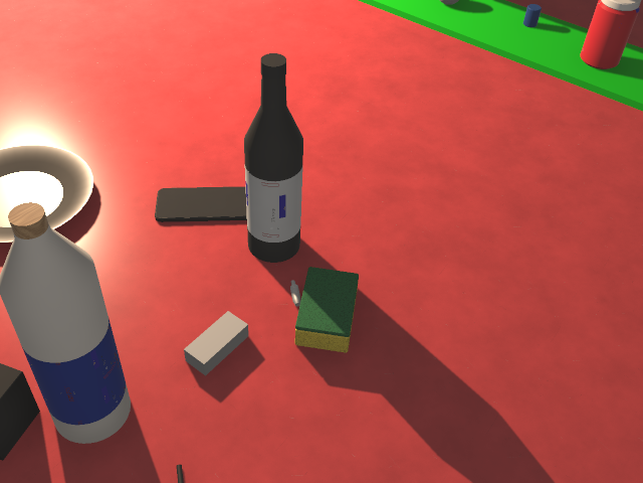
Could you estimate how far the point at <207, 112> is from the camera?
Answer:
about 125.6 cm
What is the true 3D distance from the plate located at <10, 184> to the bottle located at <273, 170>?
Answer:
about 47.0 cm
Looking at this photo, what's the depth of the bottle located at <273, 170>?
Answer:
about 88.5 cm
distance from the point at <207, 112> to the point at <173, 195>?
Answer:
about 23.7 cm
Please give distance of the point at <310, 276> from the point at <105, 428>.
Answer:
about 31.7 cm
Where along the depth axis is the plate located at <10, 184>, counting from the camera?
Answer:
about 109.0 cm
From this vantage point, how far off is the point at <173, 195>?
Answer:
about 108.2 cm
The point at <105, 428> — depth?
Answer:
about 78.6 cm
